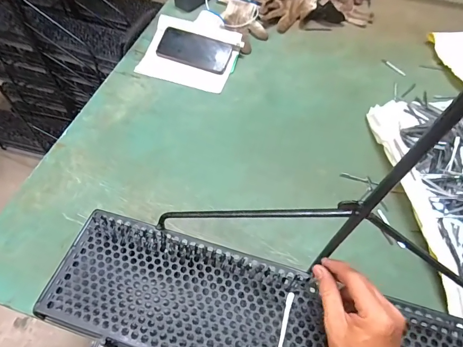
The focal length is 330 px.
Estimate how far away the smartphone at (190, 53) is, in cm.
75.3
